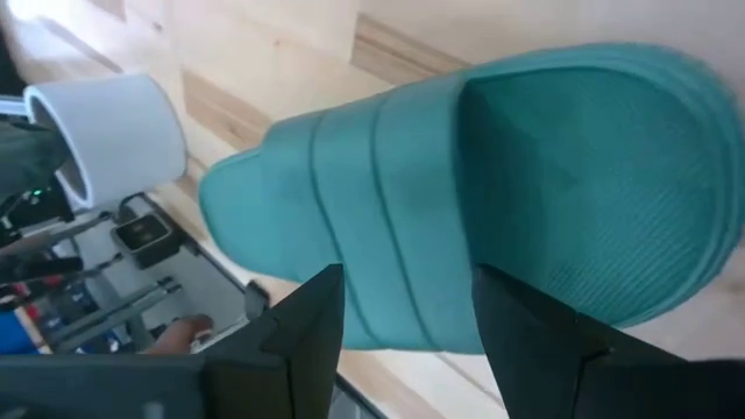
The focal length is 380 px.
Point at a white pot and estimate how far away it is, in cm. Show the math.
Position in the image: (112, 115)
Endpoints: (89, 81), (131, 193)
Apparent size = sqrt((131 - 89)**2 + (193 - 81)**2) = 120 px
Physical size ~ 8.7 cm
Depth = focal length * physical size / apparent size = 380 * 8.7 / 120 = 27.5 cm
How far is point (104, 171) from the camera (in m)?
0.270
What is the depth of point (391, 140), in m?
0.120
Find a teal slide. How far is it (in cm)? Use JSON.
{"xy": [544, 164], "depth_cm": 12.2}
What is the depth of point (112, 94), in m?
0.278
